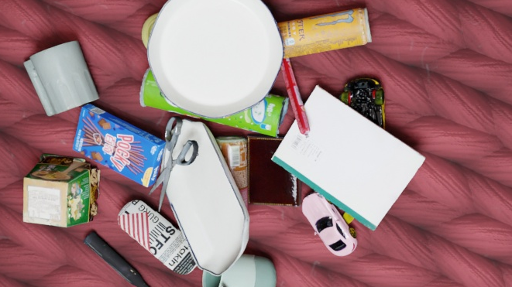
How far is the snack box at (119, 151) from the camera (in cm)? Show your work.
Edge pixels: (77, 124), (160, 167)
Actual size across the line of sight ≈ 15.8 cm
Size in the image = √((160 − 77)² + (167 − 124)²) = 93 px
Focal length ≈ 710 px
Distance = focal length × actual size ÷ size in the image = 710 × 15.8 ÷ 93 = 120.6 cm
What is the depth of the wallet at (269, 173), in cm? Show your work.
Edge pixels: (274, 137), (274, 205)
Actual size across the line of sight ≈ 11.4 cm
Size in the image = 205 − 137 = 68 px
Distance = focal length × actual size ÷ size in the image = 710 × 11.4 ÷ 68 = 119.0 cm
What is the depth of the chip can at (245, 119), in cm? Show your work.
Edge pixels: (140, 89), (283, 118)
Actual size across the line of sight ≈ 24.0 cm
Size in the image = √((283 − 140)² + (118 − 89)²) = 146 px
Distance = focal length × actual size ÷ size in the image = 710 × 24.0 ÷ 146 = 116.7 cm
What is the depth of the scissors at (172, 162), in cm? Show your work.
Edge pixels: (183, 119), (158, 211)
Actual size across the line of sight ≈ 16.0 cm
Size in the image = √((183 − 158)² + (211 − 119)²) = 95 px
Distance = focal length × actual size ÷ size in the image = 710 × 16.0 ÷ 95 = 119.6 cm
